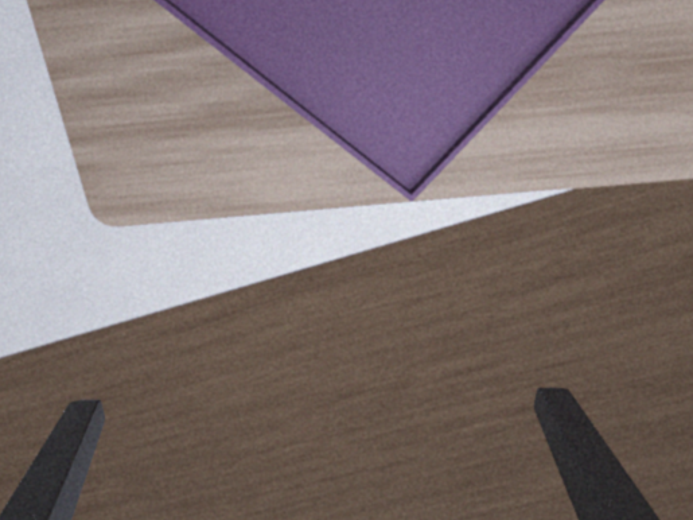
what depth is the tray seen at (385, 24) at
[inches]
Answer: 13.5 inches
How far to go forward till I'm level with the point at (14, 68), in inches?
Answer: 10.1 inches
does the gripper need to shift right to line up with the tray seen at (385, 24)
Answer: Yes
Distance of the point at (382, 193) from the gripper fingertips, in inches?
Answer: 10.4 inches
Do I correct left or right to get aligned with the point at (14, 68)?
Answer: Left
